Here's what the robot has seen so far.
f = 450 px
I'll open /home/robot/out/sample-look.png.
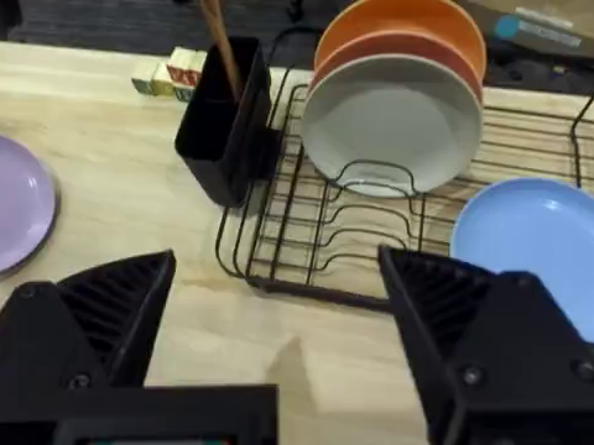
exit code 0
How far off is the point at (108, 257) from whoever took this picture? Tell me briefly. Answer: 0.51 m from the camera.
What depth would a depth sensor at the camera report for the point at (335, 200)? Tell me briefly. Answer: The depth is 0.53 m.
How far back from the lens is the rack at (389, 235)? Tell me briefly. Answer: Around 0.51 m.
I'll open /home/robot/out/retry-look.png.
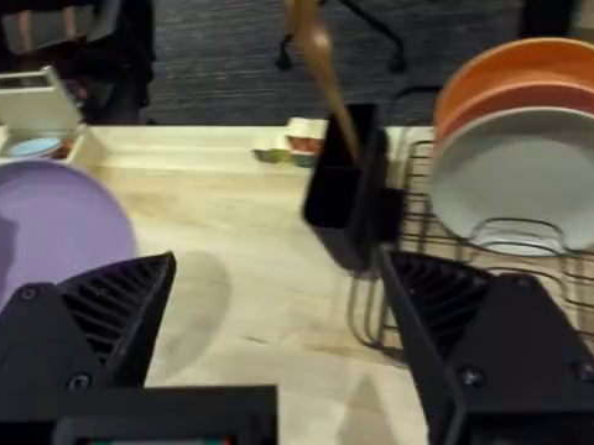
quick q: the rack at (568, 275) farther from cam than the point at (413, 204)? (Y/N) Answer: N
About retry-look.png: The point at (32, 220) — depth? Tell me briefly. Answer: About 0.41 m.
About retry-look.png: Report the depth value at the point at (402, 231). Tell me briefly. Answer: Maybe 0.54 m.
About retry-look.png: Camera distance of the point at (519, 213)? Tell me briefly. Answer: Roughly 0.47 m.
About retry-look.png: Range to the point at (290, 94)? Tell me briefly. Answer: Roughly 1.98 m from the viewpoint.
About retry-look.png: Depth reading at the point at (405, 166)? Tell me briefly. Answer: About 0.58 m from the camera.
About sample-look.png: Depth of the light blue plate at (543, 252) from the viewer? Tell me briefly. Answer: Estimated at 0.47 m.
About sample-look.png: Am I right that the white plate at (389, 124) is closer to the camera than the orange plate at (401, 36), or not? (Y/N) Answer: N
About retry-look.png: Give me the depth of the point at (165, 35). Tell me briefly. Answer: Roughly 2.49 m from the viewpoint.
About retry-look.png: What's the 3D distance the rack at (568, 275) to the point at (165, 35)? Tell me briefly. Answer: ~2.52 m
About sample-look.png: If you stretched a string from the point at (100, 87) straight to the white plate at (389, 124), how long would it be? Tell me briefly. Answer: Roughly 0.40 m.
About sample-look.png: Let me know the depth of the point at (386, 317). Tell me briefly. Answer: 0.47 m, roughly.
